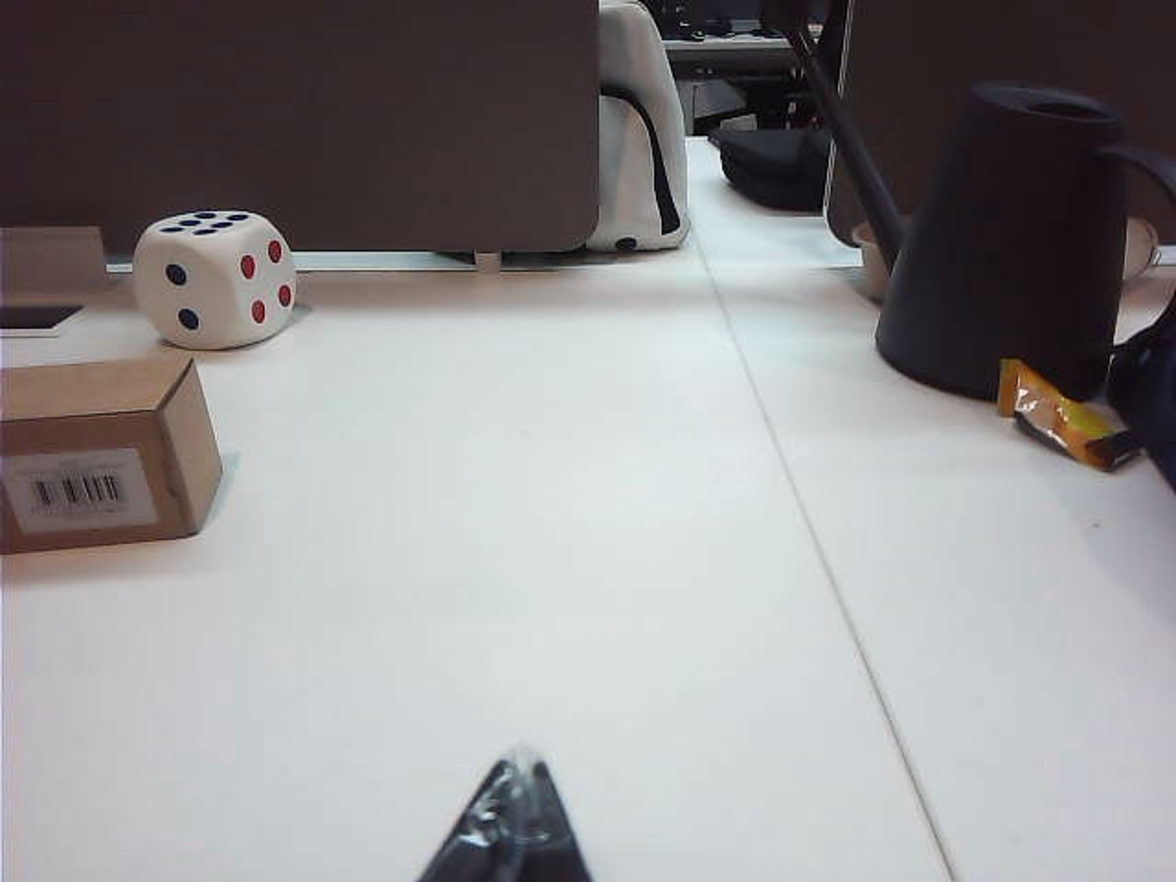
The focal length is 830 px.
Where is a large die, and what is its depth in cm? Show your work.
Location: (214, 271)
Endpoints: (214, 212), (214, 348)
Size in the image = 348 - 212 = 136 px
True size: about 10.3 cm
Distance from the camera = focal length * true size / size in the image = 830 * 10.3 / 136 = 62.9 cm
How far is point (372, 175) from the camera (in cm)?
72.0
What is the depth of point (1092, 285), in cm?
50.3
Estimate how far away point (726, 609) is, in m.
0.35
